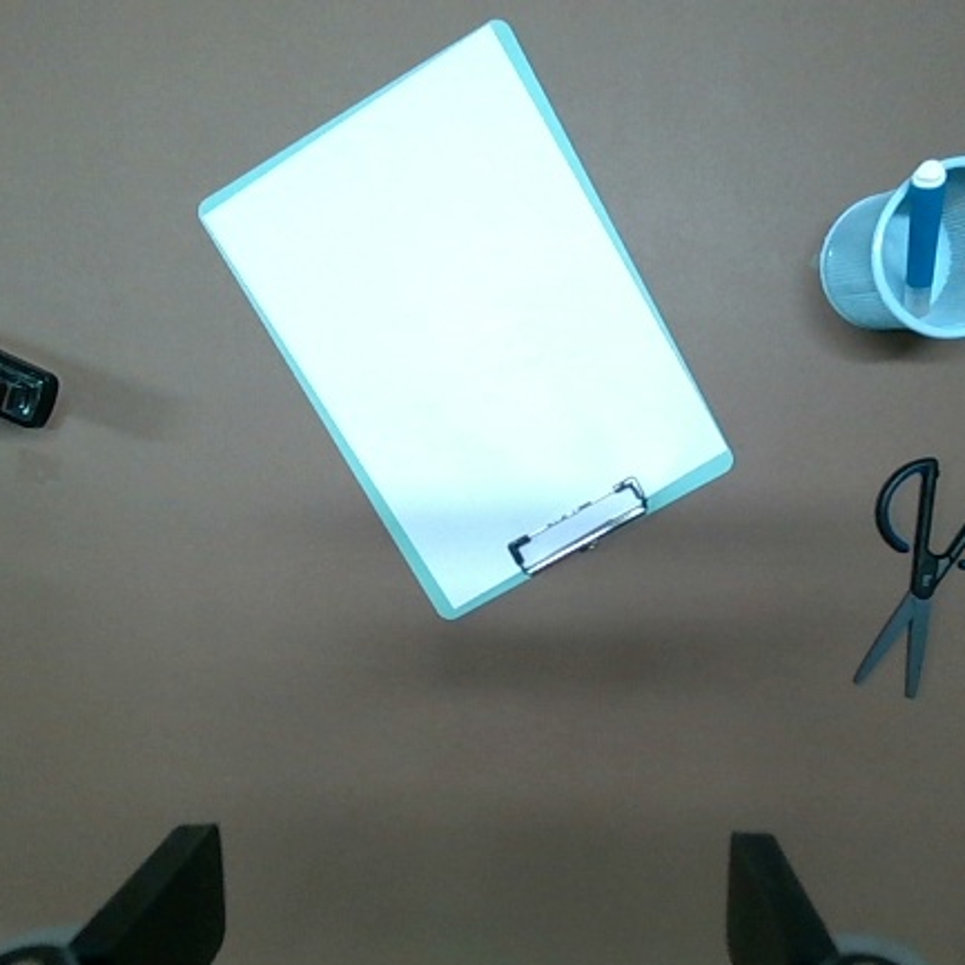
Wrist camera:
Say how far the tool tip is from the blue marker seen at column 925, row 237. No need to be exact. Answer: Measured from the fingertips, the blue marker seen at column 925, row 237 is 0.43 meters away.
